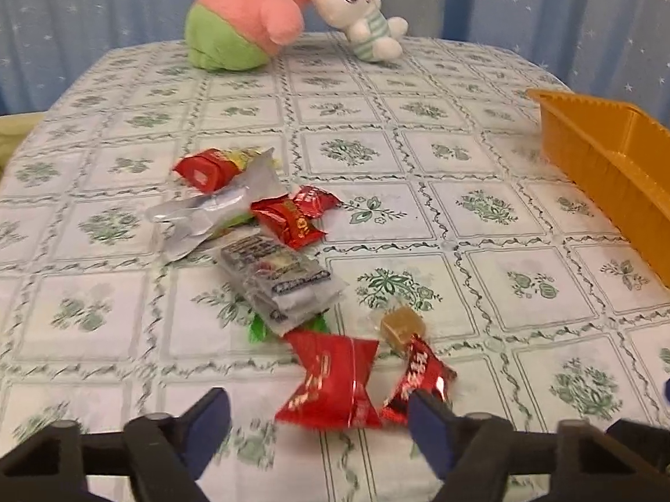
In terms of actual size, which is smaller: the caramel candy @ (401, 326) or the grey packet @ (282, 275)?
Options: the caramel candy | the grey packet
the caramel candy
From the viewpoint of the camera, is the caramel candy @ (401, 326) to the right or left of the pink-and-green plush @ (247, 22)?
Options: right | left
right
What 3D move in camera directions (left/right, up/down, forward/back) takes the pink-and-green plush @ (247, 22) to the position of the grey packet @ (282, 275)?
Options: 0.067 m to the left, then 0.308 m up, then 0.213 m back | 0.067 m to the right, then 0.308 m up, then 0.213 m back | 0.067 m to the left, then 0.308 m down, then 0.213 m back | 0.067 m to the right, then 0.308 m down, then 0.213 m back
0.067 m to the right, then 0.308 m down, then 0.213 m back
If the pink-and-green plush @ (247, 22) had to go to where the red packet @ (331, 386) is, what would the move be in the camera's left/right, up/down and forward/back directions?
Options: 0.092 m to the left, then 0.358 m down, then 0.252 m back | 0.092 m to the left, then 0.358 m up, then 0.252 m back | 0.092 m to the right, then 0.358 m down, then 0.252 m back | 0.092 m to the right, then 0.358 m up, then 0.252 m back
0.092 m to the right, then 0.358 m down, then 0.252 m back
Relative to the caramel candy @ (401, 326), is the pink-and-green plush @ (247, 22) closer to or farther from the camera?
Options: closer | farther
farther
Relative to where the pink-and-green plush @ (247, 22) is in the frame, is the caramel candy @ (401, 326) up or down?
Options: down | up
down
